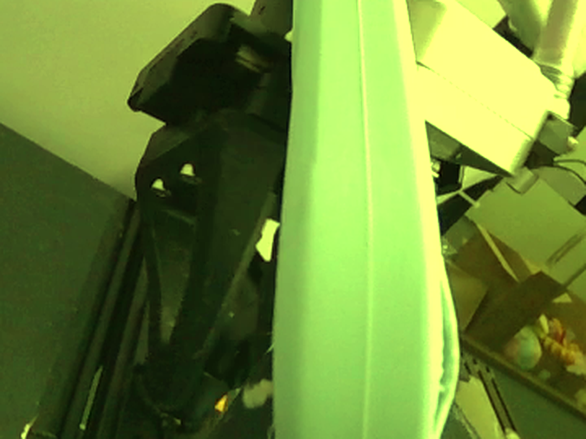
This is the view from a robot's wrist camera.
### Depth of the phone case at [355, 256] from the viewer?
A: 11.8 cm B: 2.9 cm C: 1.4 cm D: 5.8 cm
D

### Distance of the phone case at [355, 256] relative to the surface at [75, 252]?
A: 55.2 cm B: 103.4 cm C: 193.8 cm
A

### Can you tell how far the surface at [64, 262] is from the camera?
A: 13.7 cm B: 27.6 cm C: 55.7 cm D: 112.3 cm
C

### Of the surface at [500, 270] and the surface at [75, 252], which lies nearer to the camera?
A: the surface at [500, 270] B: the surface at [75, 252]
B

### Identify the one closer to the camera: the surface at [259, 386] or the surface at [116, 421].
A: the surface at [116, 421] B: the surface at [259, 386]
B

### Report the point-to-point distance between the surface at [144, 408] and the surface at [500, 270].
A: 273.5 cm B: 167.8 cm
A

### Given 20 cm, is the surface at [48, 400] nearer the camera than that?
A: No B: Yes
A

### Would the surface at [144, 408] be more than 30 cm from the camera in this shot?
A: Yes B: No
A

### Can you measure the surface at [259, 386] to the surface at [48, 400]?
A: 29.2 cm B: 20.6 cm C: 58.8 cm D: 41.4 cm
D

